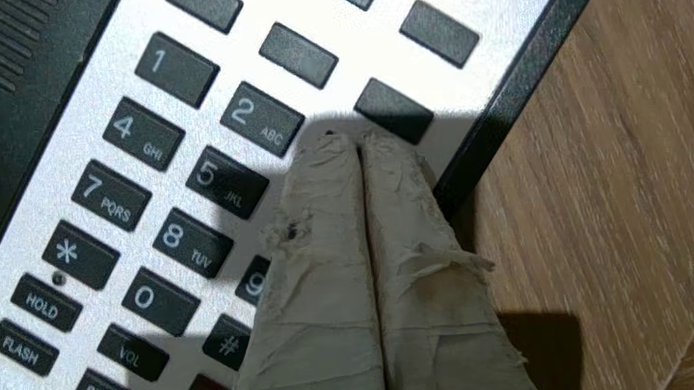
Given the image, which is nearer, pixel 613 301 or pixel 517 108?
pixel 517 108

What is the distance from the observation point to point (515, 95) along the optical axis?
124mm

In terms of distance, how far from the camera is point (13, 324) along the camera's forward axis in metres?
0.133

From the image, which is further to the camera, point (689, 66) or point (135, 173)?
point (689, 66)

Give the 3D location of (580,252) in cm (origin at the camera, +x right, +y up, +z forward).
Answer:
(6.4, -1.6, 17.8)

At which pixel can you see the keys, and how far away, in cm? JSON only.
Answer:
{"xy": [227, 184], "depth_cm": 12.7}

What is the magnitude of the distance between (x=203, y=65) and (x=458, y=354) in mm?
75

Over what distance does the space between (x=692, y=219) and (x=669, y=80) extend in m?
0.039

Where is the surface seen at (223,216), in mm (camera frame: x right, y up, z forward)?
(-26, -5, 128)

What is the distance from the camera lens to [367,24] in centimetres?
12.2

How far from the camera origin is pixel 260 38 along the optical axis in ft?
0.400

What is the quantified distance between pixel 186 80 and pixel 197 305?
0.156ft

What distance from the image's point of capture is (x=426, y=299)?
0.278 feet

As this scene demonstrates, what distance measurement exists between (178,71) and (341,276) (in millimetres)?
60

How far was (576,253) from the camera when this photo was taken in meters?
0.178

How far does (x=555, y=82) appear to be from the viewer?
0.176 meters

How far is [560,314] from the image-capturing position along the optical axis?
0.178 meters

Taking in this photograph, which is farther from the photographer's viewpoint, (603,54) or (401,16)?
(603,54)
